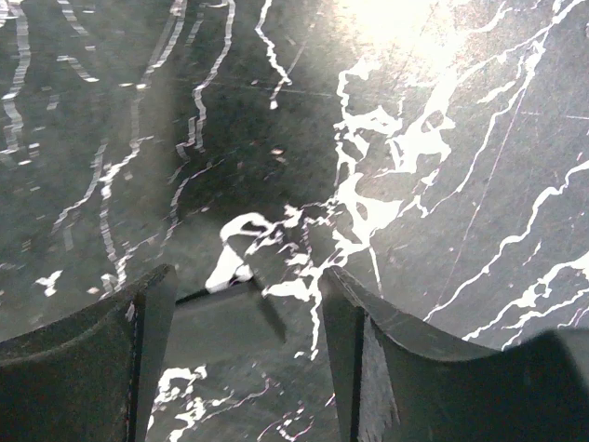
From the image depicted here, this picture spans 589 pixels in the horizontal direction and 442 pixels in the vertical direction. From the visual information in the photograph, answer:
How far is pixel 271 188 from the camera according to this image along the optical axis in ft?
0.531

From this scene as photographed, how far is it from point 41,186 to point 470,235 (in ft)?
0.592

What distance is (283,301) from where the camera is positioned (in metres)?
0.192

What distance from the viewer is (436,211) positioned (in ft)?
0.556

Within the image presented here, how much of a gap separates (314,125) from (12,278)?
0.157 m

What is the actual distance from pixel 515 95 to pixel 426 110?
1.21 inches

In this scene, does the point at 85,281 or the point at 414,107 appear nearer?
the point at 414,107

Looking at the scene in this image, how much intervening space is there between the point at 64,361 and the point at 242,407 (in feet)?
0.608

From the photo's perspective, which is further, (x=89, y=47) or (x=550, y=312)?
(x=550, y=312)

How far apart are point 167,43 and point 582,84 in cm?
14.4

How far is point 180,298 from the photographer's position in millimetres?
189

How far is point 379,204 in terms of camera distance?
6.58 inches

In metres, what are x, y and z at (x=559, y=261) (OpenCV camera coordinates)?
(0.116, 0.018, 0.184)

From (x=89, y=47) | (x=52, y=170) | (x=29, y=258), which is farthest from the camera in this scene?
(x=29, y=258)

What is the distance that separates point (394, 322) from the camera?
0.089 meters

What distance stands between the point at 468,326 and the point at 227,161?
0.141m

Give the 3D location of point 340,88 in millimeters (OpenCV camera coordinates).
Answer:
(16, -46, 144)

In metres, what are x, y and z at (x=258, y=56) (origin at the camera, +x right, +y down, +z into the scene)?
(-0.013, -0.056, 0.137)

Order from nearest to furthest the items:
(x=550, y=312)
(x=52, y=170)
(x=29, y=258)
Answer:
(x=52, y=170), (x=29, y=258), (x=550, y=312)

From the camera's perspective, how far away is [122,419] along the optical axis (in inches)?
3.61

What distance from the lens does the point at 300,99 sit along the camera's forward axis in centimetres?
14.5

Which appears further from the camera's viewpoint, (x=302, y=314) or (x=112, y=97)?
(x=302, y=314)

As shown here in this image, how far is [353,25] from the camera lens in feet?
0.439
